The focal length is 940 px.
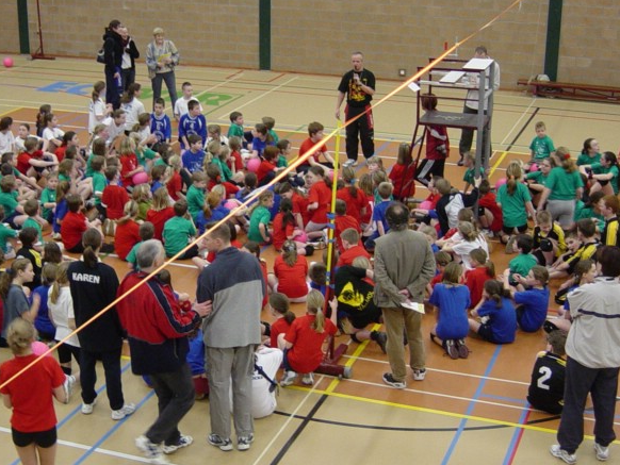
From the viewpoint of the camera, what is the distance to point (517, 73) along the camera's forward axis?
20.5 m

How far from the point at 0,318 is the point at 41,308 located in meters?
0.41

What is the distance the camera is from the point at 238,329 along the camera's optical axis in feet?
23.5

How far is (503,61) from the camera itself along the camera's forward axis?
67.3 feet

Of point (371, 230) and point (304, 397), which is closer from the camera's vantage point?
point (304, 397)

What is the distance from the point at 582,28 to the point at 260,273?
48.0 feet

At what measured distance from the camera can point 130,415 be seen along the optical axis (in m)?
8.13

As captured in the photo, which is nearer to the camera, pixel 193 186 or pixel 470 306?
pixel 470 306

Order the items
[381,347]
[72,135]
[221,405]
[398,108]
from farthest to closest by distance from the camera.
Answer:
[398,108]
[72,135]
[381,347]
[221,405]

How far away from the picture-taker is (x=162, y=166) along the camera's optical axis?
12541 mm

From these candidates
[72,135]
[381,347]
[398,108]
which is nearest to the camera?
[381,347]

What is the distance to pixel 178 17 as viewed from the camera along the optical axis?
22675mm

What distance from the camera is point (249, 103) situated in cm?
1928

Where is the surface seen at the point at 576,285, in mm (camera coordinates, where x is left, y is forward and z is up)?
(-2773, 9894, -555)

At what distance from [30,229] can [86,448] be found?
2974 millimetres

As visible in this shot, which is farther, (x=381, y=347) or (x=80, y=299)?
(x=381, y=347)

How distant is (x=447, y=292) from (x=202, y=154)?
584cm

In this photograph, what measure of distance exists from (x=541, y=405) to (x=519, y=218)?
4.14 meters

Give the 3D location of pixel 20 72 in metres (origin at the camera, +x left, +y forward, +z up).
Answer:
(6.86, 22.27, 3.79)

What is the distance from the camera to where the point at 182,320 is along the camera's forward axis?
23.1ft

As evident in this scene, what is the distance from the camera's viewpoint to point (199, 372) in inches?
321

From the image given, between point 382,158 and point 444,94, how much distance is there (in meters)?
5.14

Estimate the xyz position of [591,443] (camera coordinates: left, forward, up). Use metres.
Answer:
(-2.31, 7.78, -1.73)
